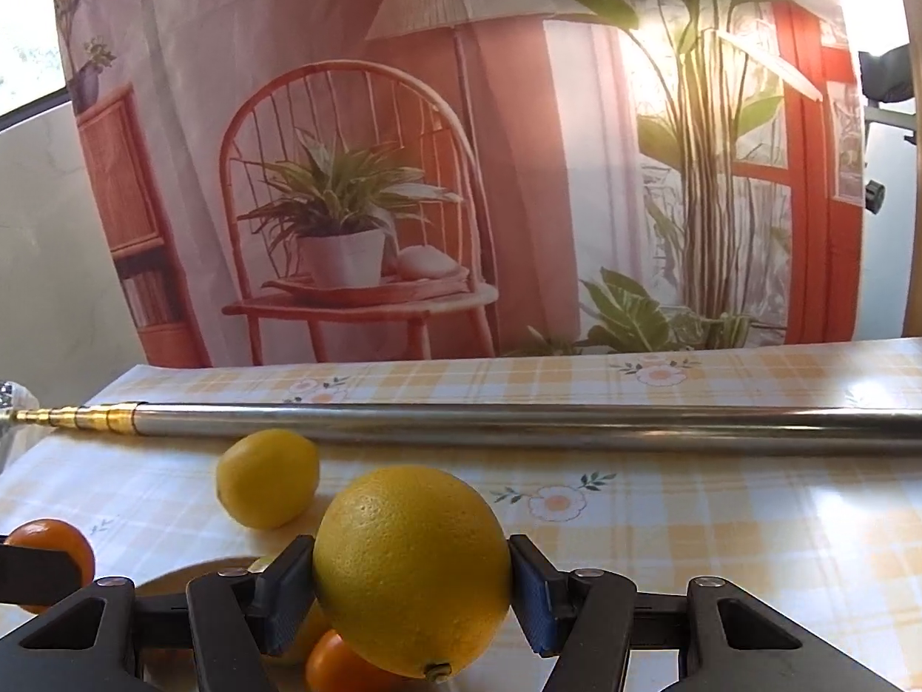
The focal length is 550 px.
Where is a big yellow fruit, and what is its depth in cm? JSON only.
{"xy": [414, 570], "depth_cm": 11.4}
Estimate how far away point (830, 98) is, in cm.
41.6
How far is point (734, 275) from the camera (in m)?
0.581
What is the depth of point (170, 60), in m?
0.673
